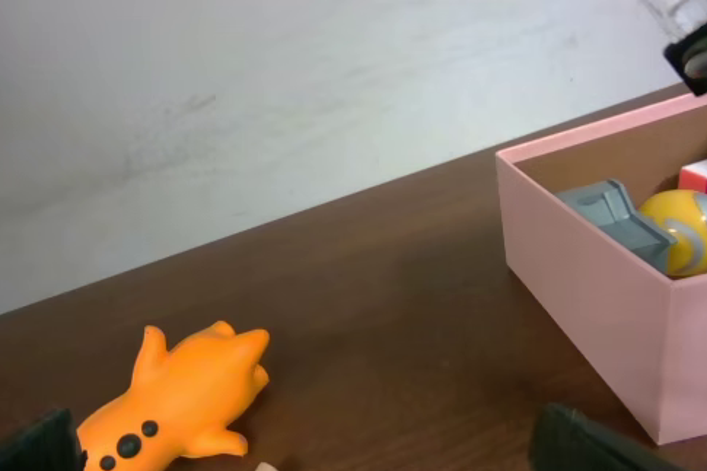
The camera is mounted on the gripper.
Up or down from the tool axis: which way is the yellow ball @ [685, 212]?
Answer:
down
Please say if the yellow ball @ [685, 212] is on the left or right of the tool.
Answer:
right
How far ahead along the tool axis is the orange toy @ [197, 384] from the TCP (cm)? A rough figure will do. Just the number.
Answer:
17
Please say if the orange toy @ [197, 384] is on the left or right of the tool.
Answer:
left
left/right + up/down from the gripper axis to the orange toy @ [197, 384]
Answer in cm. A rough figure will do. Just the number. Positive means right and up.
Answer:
-7, -14
